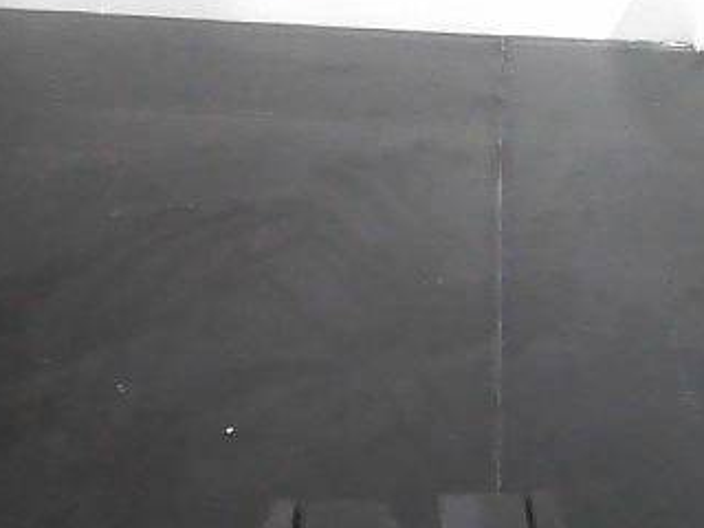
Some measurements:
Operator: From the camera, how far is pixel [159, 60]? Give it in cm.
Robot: The depth is 70.0 cm.
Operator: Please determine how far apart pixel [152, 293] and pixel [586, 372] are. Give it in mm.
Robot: Around 182 mm.
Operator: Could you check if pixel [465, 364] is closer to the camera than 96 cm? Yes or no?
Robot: yes
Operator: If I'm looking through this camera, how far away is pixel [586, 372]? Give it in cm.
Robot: Depth: 40.8 cm.
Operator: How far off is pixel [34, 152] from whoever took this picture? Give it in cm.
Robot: Maybe 58.0 cm.
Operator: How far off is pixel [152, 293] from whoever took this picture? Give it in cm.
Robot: Looks like 46.0 cm.
